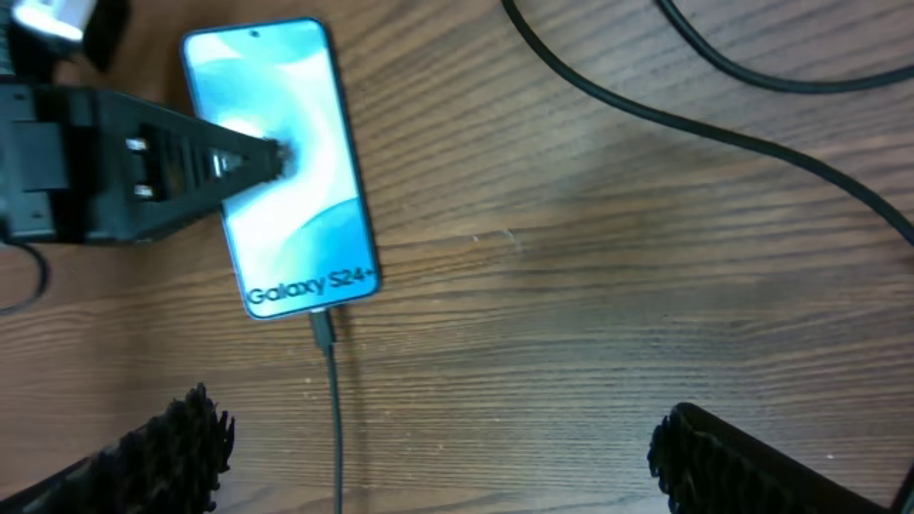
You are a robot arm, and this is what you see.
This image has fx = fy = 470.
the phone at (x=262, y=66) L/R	left
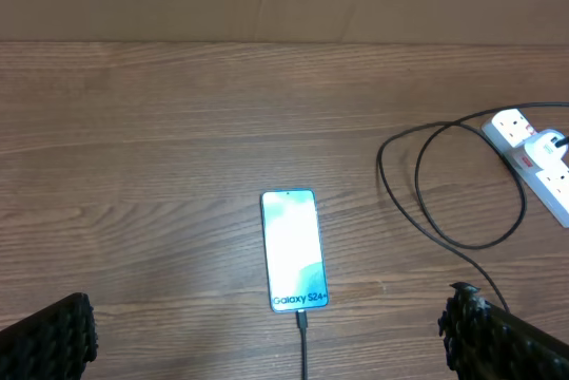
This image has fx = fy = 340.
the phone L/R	right
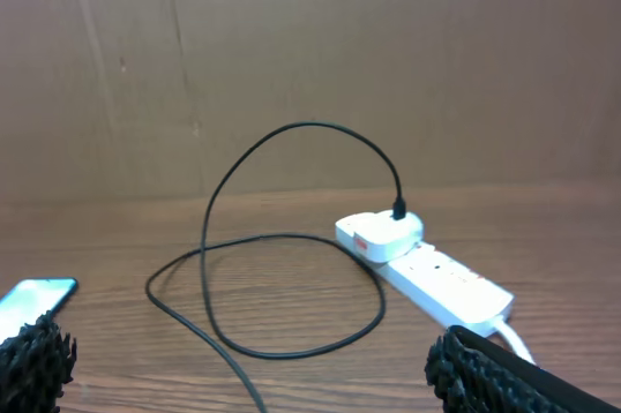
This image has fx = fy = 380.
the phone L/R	left
